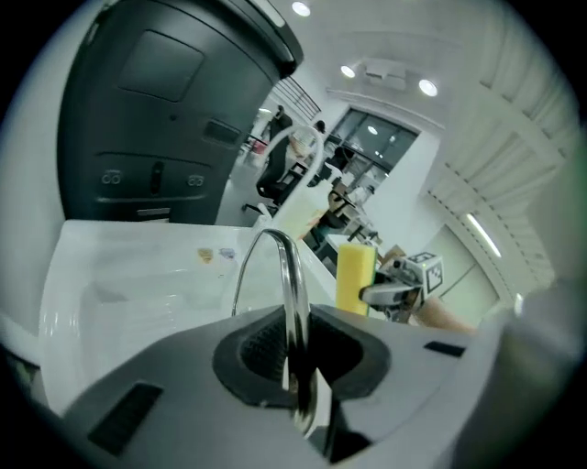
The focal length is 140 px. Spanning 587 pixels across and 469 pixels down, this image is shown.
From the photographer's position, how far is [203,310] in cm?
25.1

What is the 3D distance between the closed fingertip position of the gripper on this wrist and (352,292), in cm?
14.6

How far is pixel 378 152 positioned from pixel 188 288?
415.7cm

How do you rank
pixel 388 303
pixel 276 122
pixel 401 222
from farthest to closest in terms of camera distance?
pixel 401 222 → pixel 276 122 → pixel 388 303

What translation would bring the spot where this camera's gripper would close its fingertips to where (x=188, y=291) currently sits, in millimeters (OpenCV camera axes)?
(-245, 74, 139)

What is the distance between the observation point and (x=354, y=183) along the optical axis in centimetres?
332.0

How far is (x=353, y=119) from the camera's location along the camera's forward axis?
3194mm

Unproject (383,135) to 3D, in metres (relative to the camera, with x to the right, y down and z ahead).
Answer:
(2.284, -2.574, 2.750)

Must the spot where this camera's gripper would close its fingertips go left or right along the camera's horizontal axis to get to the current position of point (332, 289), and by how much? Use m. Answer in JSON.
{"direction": "right", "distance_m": 0.120}

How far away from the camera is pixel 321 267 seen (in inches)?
19.83

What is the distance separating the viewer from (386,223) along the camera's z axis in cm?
276.4

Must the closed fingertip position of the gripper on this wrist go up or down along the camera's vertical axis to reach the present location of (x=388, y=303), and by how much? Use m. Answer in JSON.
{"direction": "down", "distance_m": 0.059}

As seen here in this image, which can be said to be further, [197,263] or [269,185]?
[269,185]

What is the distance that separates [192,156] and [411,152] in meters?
3.987

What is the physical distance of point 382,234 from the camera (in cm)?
280.4

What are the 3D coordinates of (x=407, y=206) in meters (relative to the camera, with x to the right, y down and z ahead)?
(2.422, -0.605, 2.472)

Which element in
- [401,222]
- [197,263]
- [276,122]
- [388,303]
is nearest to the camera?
[388,303]

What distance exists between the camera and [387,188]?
276.0 centimetres

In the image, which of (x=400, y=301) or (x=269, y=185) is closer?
(x=400, y=301)

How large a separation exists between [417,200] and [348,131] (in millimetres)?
2678

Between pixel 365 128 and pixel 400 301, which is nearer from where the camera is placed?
pixel 400 301

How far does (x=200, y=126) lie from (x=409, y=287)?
560 millimetres

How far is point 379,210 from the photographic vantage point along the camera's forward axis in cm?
288.6

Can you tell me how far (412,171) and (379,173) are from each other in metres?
0.781

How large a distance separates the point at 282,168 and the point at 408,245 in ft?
9.485

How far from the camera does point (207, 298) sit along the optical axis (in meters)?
0.274

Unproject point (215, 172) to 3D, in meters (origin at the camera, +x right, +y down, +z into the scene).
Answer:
(-0.254, -0.197, 0.382)
